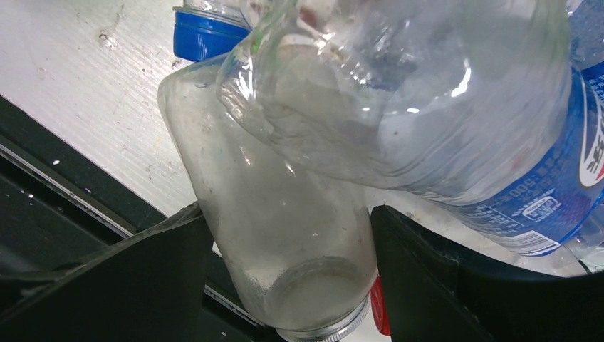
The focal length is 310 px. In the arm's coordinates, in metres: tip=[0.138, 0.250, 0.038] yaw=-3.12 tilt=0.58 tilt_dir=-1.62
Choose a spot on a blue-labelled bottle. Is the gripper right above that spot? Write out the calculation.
Blue-labelled bottle: pixel (513, 157)
Spot straight below the gripper: (293, 208)
Offset right in the picture ≈ 0.057 m
Offset up in the picture ≈ 0.041 m
Picture right, in the arm's axes = (cos(yaw), sin(yaw)) = (cos(-3.12), sin(-3.12)) = (-1.000, -0.022)
Picture up, in the arm's axes = (-sin(yaw), cos(yaw)) = (0.022, -1.000)
Move = offset right * picture right + offset up * picture up = 0.057 * (-1.000, -0.022) + 0.041 * (0.022, -1.000) = (-0.056, -0.042) m
Target = tip + move = (0.138, 0.250) + (-0.056, -0.042) = (0.082, 0.208) m
Distance to move = sqrt((-0.056)^2 + (-0.042)^2) = 0.070 m
Lined up (within 0.02 m)? 0.070 >= 0.02, so no
